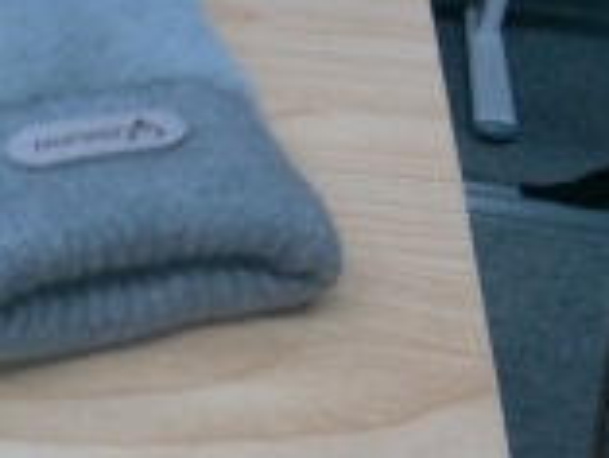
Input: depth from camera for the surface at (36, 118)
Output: 17.6 cm
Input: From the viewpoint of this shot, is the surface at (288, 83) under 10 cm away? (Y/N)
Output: N
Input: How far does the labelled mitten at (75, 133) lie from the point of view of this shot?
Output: 17.1 cm
